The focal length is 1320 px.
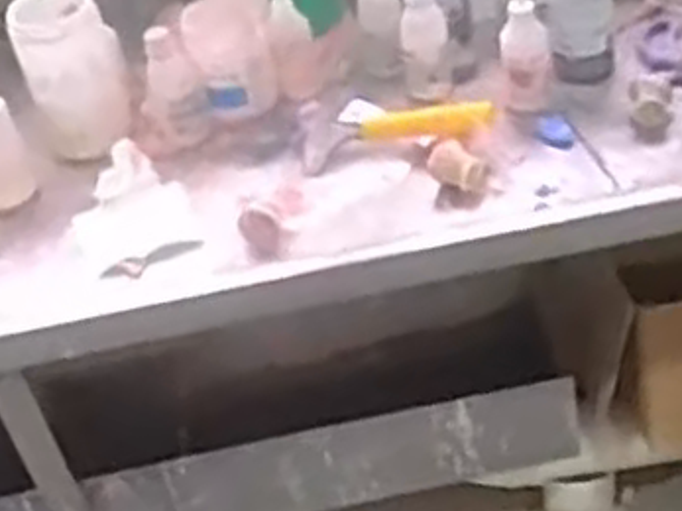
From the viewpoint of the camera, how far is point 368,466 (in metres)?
1.664

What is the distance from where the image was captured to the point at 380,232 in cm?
127.8

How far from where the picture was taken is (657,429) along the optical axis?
1.668 meters

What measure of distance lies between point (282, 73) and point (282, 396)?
597mm

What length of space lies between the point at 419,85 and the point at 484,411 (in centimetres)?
43.5

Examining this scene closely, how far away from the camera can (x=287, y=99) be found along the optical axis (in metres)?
1.437

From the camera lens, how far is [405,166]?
1343 mm

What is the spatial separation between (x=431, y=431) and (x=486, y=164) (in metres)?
0.447

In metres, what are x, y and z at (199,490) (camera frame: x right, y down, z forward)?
(-0.175, 0.293, 1.653)

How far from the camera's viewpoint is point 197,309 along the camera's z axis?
4.312 feet

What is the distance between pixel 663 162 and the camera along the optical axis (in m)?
1.277

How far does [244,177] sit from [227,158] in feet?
0.319

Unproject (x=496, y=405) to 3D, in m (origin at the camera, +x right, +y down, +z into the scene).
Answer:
(0.194, 0.187, 1.622)

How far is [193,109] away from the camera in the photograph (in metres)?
1.442

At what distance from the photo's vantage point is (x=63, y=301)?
1.288 m

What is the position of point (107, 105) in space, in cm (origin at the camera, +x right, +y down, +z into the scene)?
(-24.7, -16.0, 144.3)
